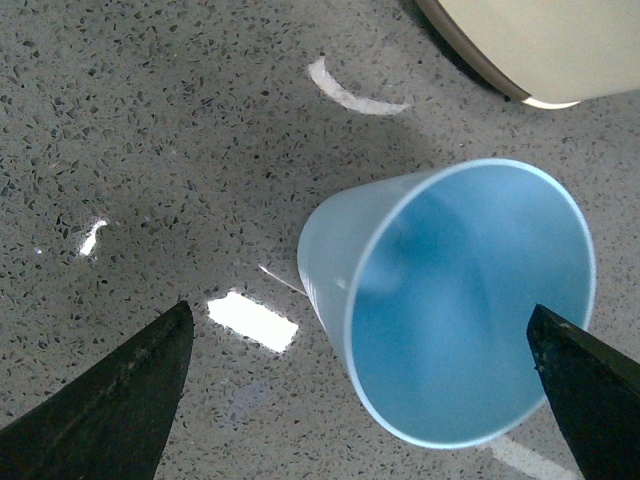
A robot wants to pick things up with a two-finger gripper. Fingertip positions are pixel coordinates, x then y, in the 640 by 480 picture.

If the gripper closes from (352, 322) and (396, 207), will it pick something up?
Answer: No

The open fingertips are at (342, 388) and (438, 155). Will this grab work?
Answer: Yes

